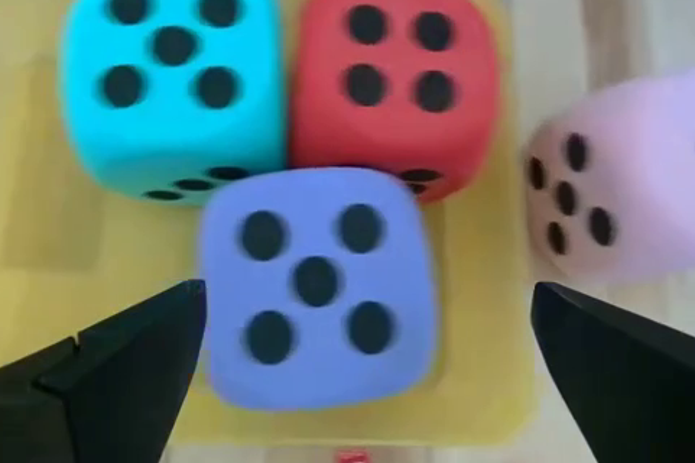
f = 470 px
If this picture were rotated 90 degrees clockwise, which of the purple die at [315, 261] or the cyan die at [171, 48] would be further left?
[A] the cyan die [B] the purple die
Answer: B
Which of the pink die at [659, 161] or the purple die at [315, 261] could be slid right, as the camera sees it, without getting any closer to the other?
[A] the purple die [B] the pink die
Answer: B
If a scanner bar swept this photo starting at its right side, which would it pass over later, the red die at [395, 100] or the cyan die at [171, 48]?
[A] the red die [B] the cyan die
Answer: B
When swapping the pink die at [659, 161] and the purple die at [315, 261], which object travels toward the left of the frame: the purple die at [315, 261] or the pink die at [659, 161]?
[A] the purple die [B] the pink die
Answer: B
